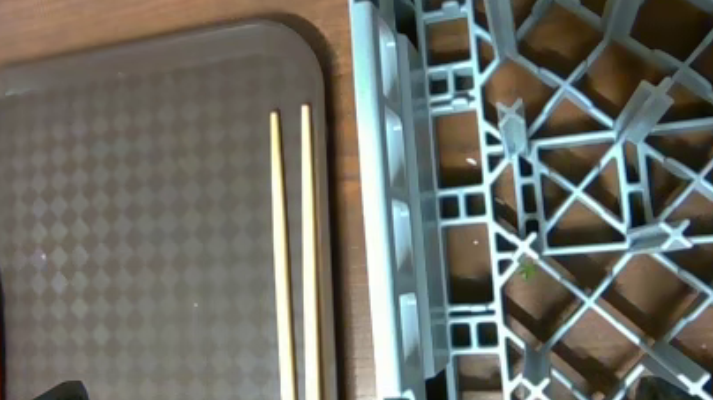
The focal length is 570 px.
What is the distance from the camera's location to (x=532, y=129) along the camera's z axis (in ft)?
0.955

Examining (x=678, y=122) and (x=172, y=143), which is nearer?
(x=678, y=122)

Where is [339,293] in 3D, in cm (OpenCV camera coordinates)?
(-0.9, 5.4, 32.9)

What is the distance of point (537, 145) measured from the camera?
290 mm

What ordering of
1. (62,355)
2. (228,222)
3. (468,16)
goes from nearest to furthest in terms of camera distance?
(468,16), (228,222), (62,355)

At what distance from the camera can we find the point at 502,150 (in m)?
0.295

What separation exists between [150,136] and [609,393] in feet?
1.018

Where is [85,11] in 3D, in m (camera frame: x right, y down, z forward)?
(-0.191, -0.133, 0.411)

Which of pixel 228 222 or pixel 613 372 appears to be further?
pixel 228 222

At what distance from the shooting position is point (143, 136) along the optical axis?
1.248ft

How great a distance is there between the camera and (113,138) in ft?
1.271

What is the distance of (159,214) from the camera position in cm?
37.0

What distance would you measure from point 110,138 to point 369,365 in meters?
0.230

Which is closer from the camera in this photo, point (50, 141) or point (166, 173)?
point (166, 173)

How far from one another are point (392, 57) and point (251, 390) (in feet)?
0.684

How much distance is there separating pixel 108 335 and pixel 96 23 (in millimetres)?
216

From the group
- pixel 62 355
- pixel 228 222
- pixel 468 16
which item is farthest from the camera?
pixel 62 355

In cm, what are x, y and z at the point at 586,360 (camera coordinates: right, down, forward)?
(11.5, 8.0, 28.0)

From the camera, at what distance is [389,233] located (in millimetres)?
224

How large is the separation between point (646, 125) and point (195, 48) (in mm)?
269

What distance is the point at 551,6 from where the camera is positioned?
0.303 meters

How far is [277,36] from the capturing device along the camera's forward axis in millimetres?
350

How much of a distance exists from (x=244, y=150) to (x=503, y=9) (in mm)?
180
